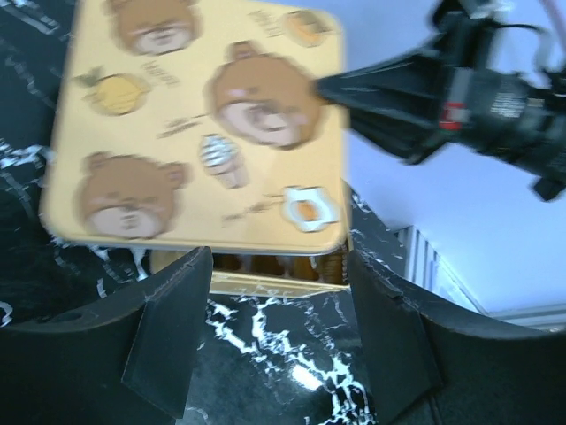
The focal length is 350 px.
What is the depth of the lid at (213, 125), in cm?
22.0
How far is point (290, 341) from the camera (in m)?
0.33
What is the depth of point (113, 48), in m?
0.22
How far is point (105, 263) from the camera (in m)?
0.24
